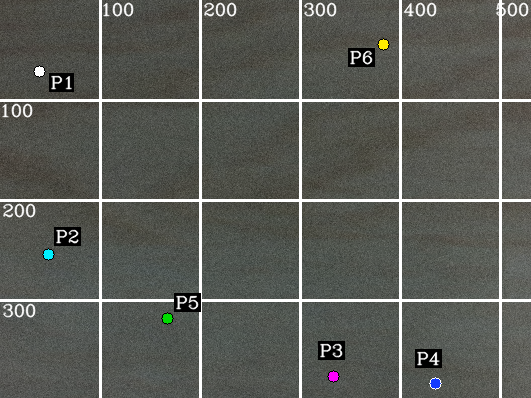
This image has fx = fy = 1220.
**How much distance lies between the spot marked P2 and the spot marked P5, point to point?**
around 0.9 inches

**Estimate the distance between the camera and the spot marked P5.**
around 8.1 inches

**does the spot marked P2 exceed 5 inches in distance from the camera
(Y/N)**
Y

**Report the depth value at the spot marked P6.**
around 8.3 inches

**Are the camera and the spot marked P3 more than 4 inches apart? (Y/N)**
Y

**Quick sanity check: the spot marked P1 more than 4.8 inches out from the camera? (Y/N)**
Y

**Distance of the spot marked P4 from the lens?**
around 8.1 inches

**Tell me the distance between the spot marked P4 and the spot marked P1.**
around 3.4 inches

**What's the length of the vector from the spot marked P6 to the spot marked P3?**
around 2.3 inches

